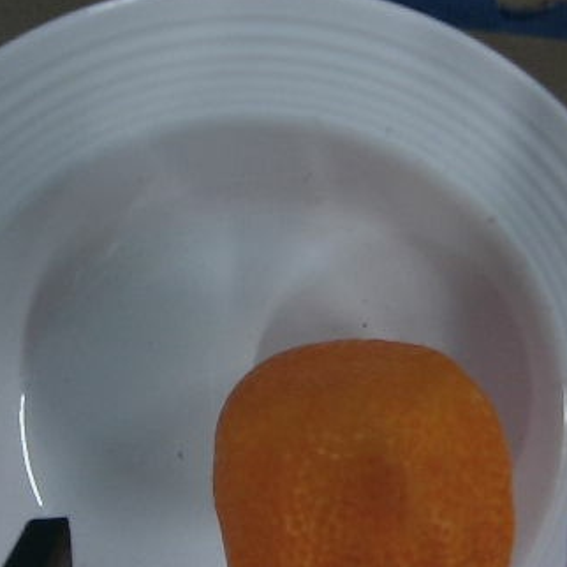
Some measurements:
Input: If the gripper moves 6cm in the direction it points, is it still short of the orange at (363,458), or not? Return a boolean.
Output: false
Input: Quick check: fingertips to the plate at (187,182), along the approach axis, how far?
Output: 6.7cm
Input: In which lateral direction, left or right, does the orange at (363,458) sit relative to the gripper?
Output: right
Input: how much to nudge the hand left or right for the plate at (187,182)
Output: 2.9cm to the left
